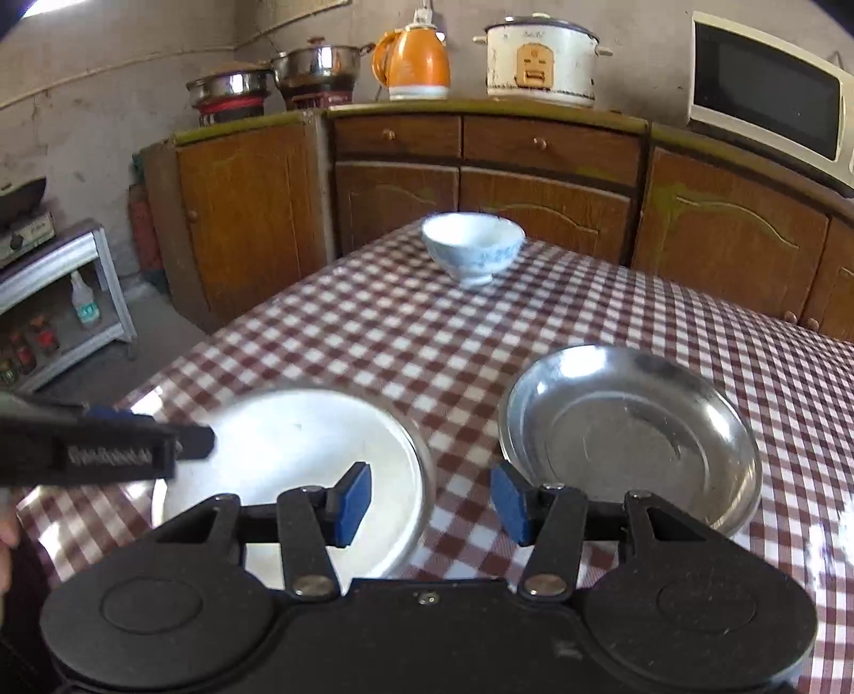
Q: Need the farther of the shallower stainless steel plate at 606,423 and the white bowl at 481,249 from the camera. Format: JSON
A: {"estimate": "white bowl"}
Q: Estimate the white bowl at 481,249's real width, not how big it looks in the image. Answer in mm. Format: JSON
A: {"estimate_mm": 109}
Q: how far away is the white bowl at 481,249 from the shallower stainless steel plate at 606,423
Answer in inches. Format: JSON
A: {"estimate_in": 9.3}
